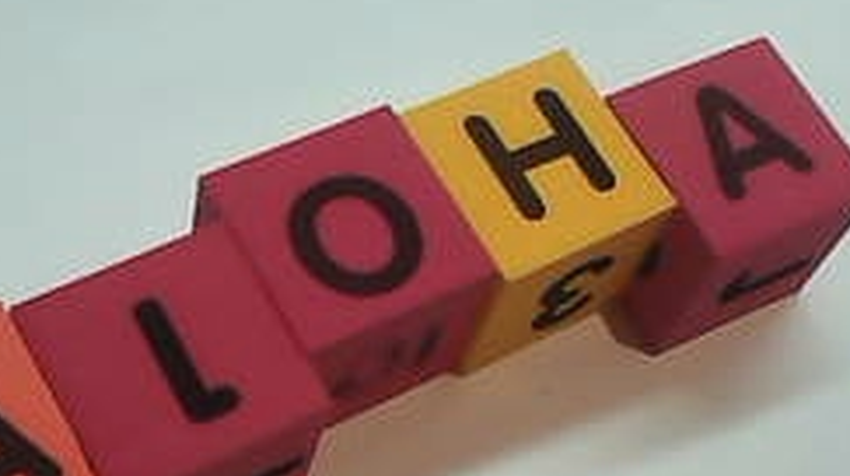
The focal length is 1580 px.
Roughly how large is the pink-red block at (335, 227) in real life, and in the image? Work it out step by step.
True size ~ 6.6 cm
Endpoints: (283, 149), (433, 373)
Size in pixels = sqrt((433 - 283)**2 + (373 - 149)**2) = 270 px
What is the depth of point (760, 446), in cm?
40.3
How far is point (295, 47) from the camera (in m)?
0.443
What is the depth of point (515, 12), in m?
0.462
